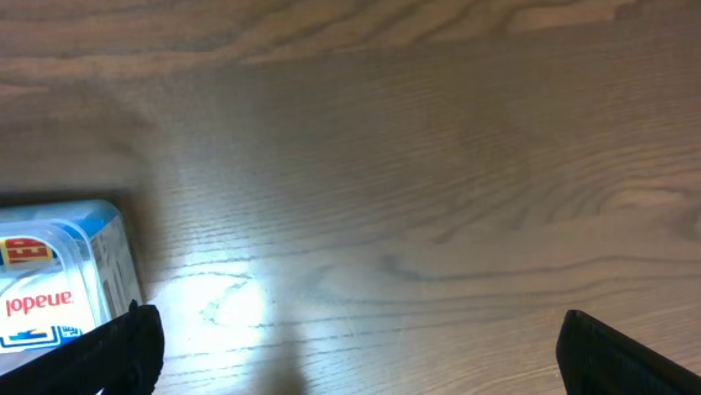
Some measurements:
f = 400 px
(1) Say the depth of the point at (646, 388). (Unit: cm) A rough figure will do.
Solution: 7 cm.
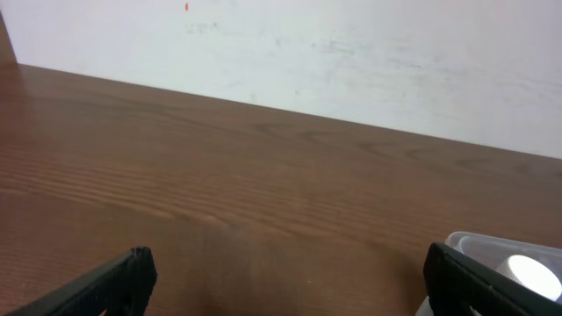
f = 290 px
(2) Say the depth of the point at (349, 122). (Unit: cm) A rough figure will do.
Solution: 62 cm.
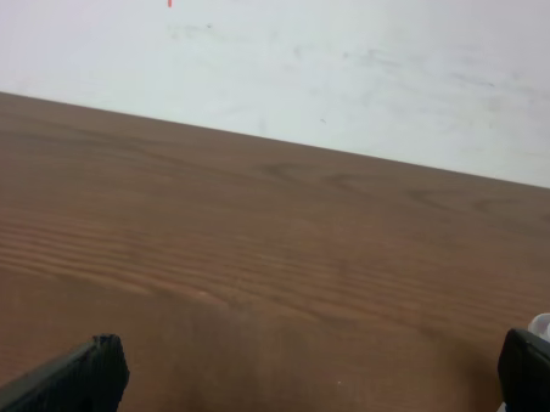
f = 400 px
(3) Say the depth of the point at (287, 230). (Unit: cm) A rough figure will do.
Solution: 42 cm.
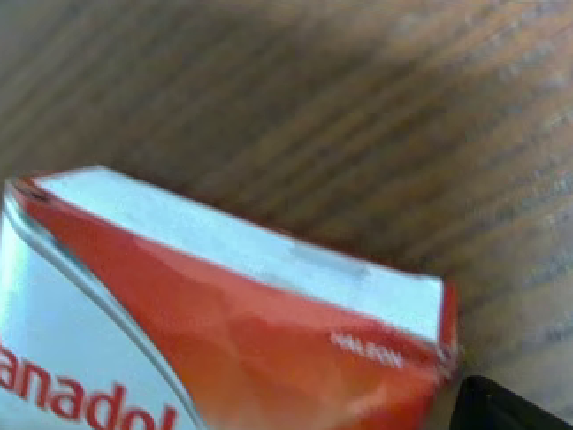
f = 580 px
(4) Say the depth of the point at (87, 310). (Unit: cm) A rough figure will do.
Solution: 8 cm.
